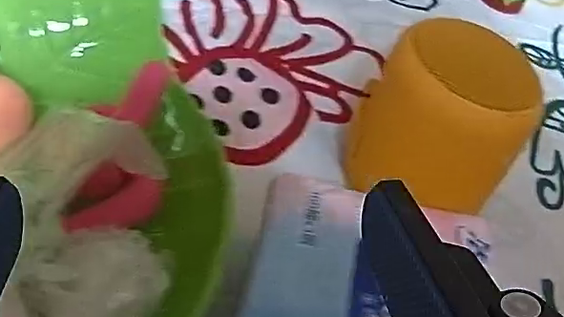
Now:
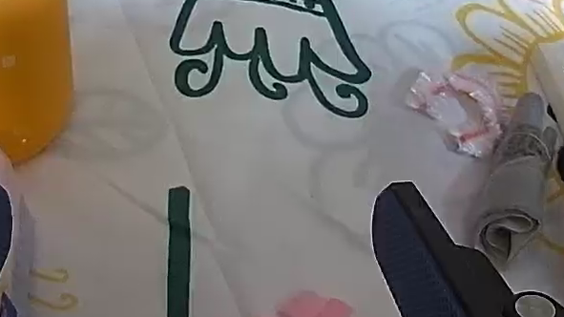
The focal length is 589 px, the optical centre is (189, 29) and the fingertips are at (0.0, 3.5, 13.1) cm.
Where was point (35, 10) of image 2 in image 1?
[530, 126]
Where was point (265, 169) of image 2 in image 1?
out of view
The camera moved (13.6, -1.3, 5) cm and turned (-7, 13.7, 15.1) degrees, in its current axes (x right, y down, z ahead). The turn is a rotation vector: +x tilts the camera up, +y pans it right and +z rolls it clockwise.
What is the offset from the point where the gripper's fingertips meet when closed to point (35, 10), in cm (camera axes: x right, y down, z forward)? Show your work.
Match in image 1: (530, 126)
Lens distortion: too large to triangulate
Depth by eye ≈ 18.2 cm
Right of the camera = (x - centre x) * depth / focal length = (35 - 189) * 18.2 / 589 = -4.8 cm
Down from the camera = (y - centre y) * depth / focal length = (10 - 29) * 18.2 / 589 = -0.6 cm
From the fingertips = (right, down, depth) - fingertips = (-4.8, -0.6, 18.2) - (0.0, 3.5, 13.1) = (-4.8, -4.1, 5.1) cm
Between the fingers? no
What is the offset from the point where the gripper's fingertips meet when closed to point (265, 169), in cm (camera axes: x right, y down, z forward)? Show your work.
Match in image 1: out of view, so can't triangulate
Depth by eye ≈ 22.8 cm
Right of the camera ≈ 3.0 cm
Down from the camera ≈ 5.6 cm
From the fingertips = (right, down, depth) - fingertips = (3.0, 5.6, 22.8) - (0.0, 3.5, 13.1) = (3.0, 2.1, 9.7) cm
Between the fingers? no
